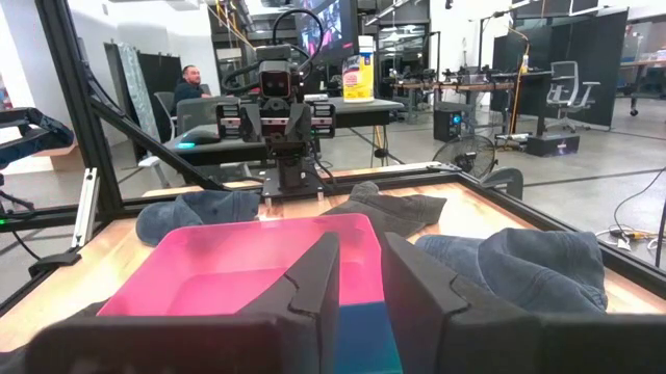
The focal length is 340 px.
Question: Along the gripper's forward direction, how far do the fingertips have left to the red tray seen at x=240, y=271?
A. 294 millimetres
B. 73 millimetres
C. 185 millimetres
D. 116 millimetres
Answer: A.

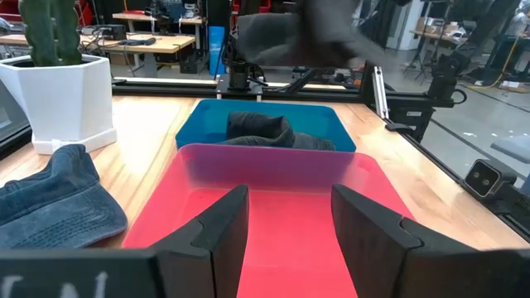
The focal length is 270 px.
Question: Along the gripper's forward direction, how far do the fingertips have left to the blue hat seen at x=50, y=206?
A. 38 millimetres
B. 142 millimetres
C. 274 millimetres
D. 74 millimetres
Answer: B.

